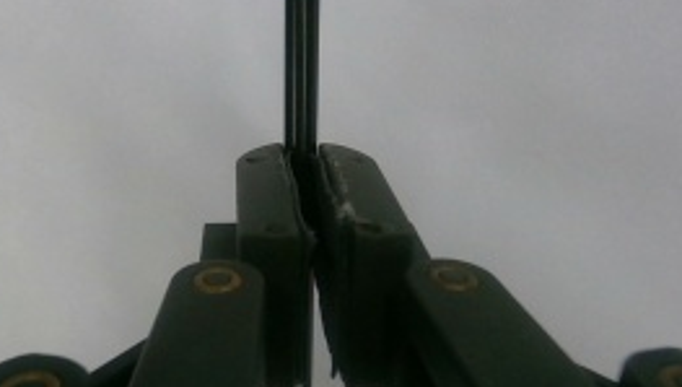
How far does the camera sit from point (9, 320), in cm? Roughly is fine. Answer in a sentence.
Point (9, 320) sits 18 cm from the camera.
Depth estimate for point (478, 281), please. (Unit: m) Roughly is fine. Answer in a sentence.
Seen from the camera, point (478, 281) lies at a depth of 0.08 m.
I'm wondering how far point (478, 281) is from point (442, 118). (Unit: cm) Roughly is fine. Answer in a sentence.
A string stretched from point (442, 118) to point (478, 281) would measure 9 cm.
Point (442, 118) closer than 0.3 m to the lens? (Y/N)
Y
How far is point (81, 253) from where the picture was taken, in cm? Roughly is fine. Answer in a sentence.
The camera sees point (81, 253) at a depth of 17 cm.
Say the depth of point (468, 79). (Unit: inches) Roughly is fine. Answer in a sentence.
The z-distance from the camera to point (468, 79) is 6 in.
